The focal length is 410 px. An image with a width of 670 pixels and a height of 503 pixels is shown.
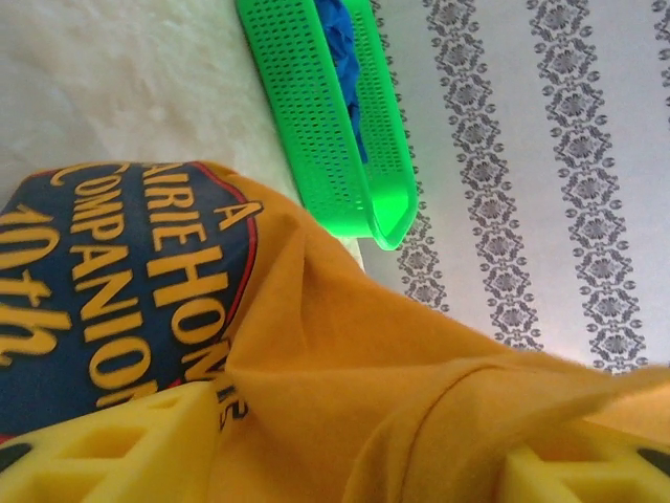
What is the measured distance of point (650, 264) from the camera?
1.879 ft

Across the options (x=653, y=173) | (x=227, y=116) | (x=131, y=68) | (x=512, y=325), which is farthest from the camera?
(x=512, y=325)

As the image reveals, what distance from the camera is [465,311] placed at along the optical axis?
0.693m

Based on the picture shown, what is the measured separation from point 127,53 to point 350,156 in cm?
22.3

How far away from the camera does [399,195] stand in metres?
0.659

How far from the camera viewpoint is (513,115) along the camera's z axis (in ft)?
1.980

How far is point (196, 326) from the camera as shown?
16.5 cm

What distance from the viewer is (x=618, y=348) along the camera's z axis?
2.006ft

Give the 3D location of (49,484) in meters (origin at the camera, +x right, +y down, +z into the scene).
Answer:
(-0.041, 0.034, 0.060)

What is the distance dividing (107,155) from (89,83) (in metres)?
0.050

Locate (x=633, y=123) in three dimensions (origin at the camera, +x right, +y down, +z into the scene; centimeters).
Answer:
(41.1, -17.7, 54.7)

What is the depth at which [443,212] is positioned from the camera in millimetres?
674

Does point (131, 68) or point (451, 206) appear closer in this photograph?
point (131, 68)

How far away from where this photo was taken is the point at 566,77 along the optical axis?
56.7cm

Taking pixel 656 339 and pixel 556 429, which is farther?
pixel 656 339

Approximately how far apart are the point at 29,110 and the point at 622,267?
2.299 ft

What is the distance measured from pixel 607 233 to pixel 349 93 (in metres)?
0.418

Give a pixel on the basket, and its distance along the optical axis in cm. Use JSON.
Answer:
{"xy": [335, 127], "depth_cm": 44.3}
